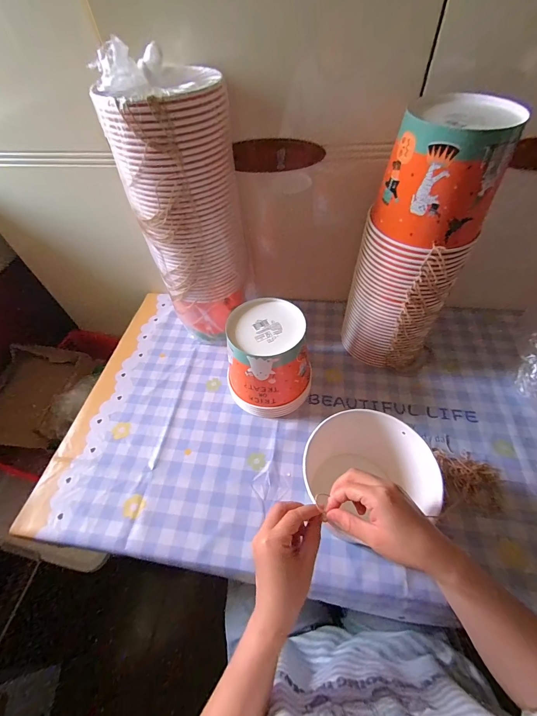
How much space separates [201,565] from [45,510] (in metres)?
0.279

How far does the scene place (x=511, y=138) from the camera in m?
0.336

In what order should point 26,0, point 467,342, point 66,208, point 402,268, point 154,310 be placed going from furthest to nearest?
point 26,0 > point 66,208 > point 154,310 > point 467,342 > point 402,268

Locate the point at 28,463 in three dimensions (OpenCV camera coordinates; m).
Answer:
(-0.704, 0.309, 0.876)

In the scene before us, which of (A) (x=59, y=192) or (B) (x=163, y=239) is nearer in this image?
(B) (x=163, y=239)

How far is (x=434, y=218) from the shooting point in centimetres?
38.4

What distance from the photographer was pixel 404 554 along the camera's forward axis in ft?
0.915

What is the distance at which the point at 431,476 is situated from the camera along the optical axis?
0.380m

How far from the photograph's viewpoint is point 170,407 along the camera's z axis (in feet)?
1.971

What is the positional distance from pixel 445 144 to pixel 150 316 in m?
0.688

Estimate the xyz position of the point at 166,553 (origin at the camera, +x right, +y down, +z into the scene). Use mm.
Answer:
(-153, 292, 447)

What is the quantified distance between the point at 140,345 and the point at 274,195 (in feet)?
1.748

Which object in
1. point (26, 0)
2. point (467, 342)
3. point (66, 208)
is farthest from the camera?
point (26, 0)

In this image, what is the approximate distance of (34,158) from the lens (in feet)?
2.659

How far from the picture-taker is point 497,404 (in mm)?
575

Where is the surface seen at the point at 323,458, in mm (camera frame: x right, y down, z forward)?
(95, 173, 515)

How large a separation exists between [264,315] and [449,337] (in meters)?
0.442

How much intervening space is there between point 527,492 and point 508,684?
0.900 feet

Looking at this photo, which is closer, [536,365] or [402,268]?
[402,268]

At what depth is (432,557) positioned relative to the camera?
27.4 centimetres

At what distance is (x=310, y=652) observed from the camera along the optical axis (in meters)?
0.438

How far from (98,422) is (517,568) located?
2.387ft

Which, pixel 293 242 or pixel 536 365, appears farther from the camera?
pixel 293 242
